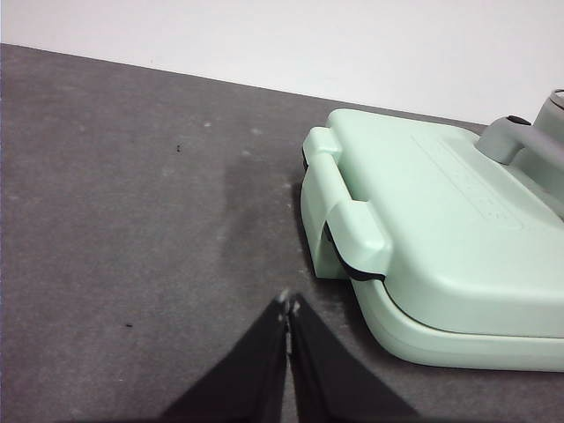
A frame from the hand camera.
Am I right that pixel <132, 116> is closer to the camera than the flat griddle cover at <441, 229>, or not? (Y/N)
N
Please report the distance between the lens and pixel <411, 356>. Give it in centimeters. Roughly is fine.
23 cm
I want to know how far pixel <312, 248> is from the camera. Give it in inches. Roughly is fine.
12 in
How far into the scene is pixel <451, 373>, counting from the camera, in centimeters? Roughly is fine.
27 cm
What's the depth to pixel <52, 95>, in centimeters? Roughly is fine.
49 cm
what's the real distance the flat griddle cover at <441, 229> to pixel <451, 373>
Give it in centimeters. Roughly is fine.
10 cm
